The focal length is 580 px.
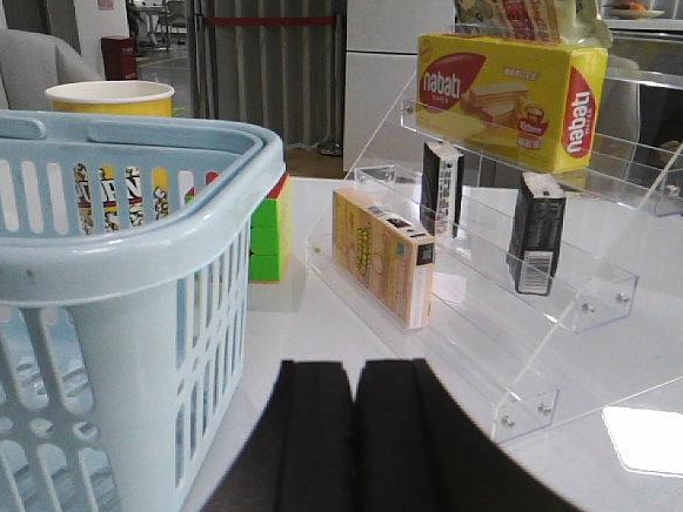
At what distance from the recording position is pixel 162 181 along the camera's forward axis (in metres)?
0.410

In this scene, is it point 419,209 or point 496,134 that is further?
point 419,209

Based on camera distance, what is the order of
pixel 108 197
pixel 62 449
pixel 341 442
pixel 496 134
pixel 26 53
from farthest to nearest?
pixel 26 53 → pixel 496 134 → pixel 108 197 → pixel 62 449 → pixel 341 442

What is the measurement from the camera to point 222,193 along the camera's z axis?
0.261 m

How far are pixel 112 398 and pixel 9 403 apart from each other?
0.044 metres

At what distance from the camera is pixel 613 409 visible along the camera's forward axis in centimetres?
42.2

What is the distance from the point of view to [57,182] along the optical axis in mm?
417

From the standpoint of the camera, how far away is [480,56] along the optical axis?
1.587ft

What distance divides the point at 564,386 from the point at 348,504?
1.349 ft

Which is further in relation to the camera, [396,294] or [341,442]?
[396,294]

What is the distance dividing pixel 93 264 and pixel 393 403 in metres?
0.140

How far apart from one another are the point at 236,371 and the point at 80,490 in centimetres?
14.3

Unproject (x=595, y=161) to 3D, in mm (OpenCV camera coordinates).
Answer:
(197, -73, 450)

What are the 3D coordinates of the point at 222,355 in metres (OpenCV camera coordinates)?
(-0.073, 0.061, 0.358)

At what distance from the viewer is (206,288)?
30.0cm

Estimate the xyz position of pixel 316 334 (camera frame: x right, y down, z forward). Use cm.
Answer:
(-2.2, 6.8, 50.7)

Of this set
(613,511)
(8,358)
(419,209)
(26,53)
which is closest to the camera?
(8,358)

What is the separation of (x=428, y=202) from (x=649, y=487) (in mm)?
268

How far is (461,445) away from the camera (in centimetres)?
8.5

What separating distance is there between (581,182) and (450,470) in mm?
411

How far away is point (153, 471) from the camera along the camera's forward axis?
285 millimetres

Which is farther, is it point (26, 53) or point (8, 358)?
point (26, 53)

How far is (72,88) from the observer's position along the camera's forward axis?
0.591 m
